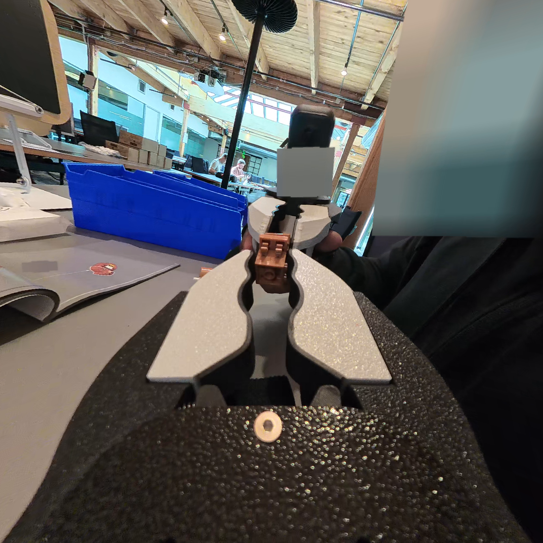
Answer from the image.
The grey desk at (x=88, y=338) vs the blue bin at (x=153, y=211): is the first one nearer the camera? yes
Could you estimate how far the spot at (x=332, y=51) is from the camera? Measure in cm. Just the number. 404.0
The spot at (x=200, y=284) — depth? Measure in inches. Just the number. 3.9
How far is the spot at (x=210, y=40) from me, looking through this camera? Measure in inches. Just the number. 187.5
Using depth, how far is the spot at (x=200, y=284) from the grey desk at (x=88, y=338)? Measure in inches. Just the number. 6.9
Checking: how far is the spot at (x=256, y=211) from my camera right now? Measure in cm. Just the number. 17.9
